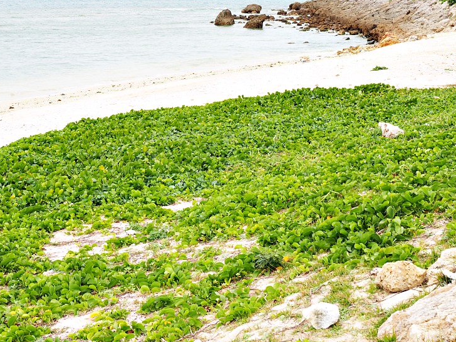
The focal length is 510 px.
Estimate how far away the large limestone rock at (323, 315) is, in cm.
519.5
